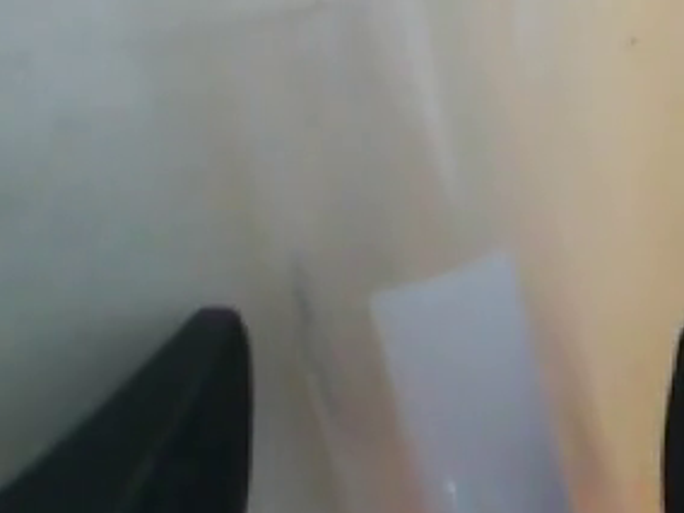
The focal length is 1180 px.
For the spot at 39,152 and the spot at 403,401, which is farther from the camera?
The spot at 403,401
How far does the camera sit from the spot at 593,99? No need to be exact. Spell it out.
Fourteen centimetres
The spot at 665,49 — depth? No need to be exact. Spell it out.
Fourteen centimetres
What is the distance between the spot at 521,278 and the spot at 403,401, measured point to point? No need to be exact. Spell it out.
Two centimetres
Hey, which is nearer the camera, the spot at 210,87 or the spot at 581,230?
The spot at 210,87
